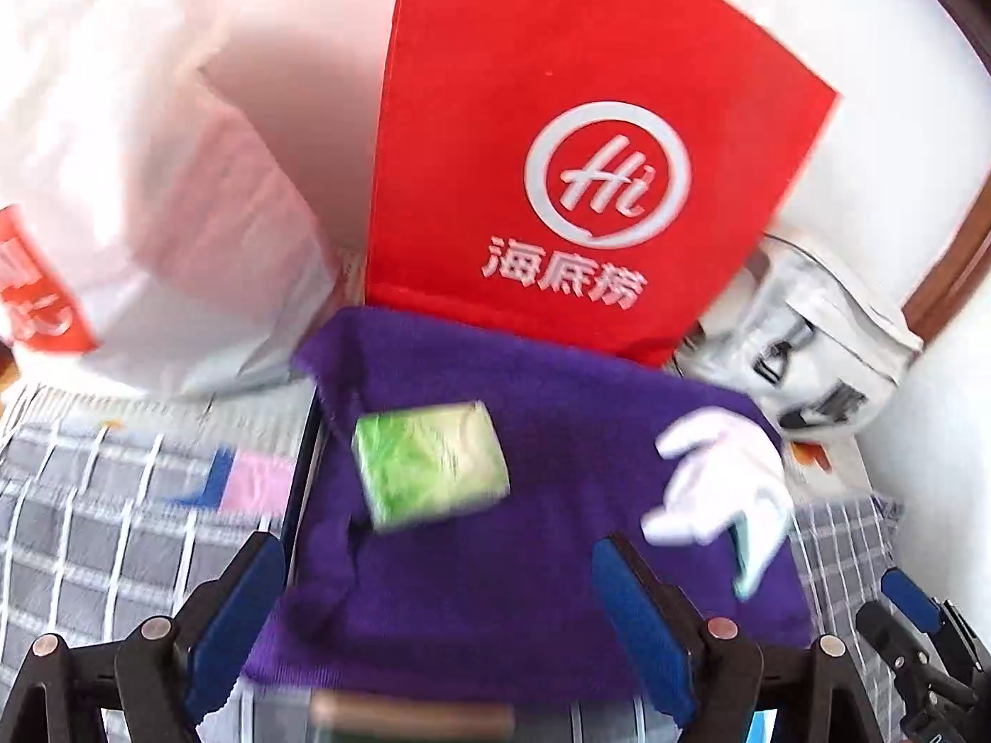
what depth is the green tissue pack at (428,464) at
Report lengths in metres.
About 0.218 metres from the camera.
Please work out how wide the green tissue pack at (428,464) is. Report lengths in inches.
I'd say 3.0 inches.
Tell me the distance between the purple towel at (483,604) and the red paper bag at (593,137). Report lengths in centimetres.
~23.7 centimetres
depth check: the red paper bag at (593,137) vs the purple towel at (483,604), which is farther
The purple towel is farther.
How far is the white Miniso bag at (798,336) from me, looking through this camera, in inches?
10.0 inches, roughly.
